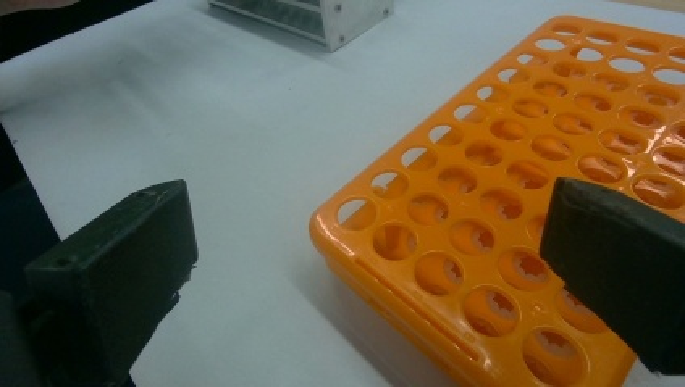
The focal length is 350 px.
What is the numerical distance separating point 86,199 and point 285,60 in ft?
0.71

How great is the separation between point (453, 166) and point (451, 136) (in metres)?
0.02

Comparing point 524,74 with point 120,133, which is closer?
point 524,74

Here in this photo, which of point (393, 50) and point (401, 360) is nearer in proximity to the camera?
point (401, 360)

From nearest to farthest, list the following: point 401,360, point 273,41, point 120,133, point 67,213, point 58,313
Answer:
1. point 58,313
2. point 401,360
3. point 67,213
4. point 120,133
5. point 273,41

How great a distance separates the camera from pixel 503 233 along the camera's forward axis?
0.14 meters

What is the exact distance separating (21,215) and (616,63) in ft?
1.54

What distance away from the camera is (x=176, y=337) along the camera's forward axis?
0.606 ft

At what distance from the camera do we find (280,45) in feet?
1.24

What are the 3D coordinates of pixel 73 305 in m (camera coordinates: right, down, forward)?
(-0.041, 0.017, 0.054)

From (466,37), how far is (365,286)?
0.29 m

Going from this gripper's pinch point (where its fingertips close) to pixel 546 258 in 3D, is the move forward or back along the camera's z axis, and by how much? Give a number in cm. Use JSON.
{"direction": "back", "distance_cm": 3.1}

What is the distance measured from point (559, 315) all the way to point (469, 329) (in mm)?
31

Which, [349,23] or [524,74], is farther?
[349,23]

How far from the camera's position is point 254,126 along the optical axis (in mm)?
294

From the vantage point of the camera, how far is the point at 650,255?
0.06 meters

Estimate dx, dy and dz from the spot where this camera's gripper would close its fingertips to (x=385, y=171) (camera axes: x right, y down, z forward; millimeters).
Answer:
(13, -17, 62)

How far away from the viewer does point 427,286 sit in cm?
13.6

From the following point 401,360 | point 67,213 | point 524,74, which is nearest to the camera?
point 401,360

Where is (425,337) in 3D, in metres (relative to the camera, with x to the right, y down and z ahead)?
(0.031, 0.053, 0.128)

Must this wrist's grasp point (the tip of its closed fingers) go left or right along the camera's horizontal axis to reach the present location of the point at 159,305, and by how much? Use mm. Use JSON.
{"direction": "left", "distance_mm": 46}

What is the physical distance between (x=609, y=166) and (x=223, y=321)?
203 mm

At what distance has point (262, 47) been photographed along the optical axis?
38.2 cm

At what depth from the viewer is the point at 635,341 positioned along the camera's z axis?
0.211 ft

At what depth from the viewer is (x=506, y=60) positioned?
0.725 feet

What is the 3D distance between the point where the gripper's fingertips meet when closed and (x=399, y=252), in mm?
43

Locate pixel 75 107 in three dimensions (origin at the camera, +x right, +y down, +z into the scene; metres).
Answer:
(-0.272, -0.088, 0.355)
